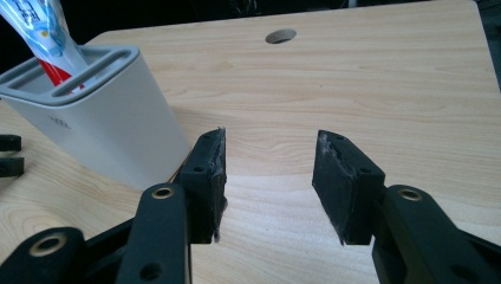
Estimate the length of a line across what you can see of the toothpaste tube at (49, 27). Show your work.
Actual size ≈ 3.7 cm
Endpoints: (28, 44), (63, 18)
Apparent size = √((63 − 28)² + (44 − 18)²) = 44 px
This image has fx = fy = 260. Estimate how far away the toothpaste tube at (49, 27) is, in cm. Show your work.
Distance from the camera = focal length × actual size / apparent size = 260 × 3.7 / 44 = 21.9 cm
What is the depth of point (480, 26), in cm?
29.7
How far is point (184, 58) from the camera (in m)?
0.44
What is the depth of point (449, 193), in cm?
17.6
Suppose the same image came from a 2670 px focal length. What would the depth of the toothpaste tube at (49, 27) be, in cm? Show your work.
Distance from the camera = focal length × actual size / apparent size = 2670 × 3.7 / 44 = 224.5 cm
